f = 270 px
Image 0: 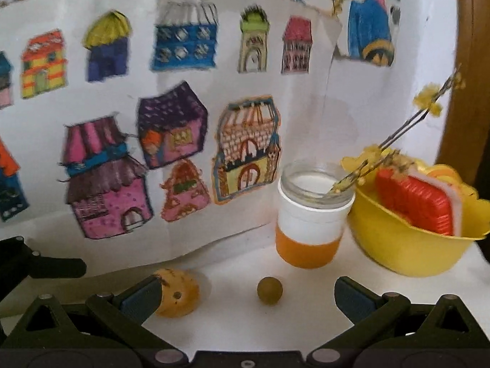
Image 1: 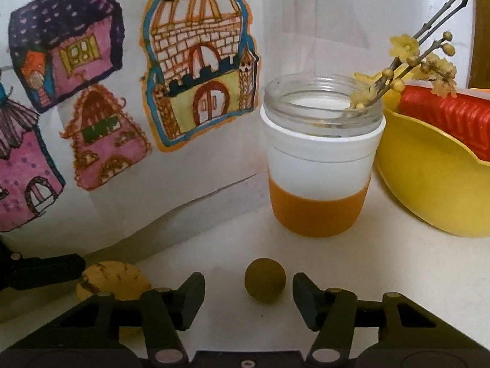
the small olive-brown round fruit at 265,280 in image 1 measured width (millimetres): 27
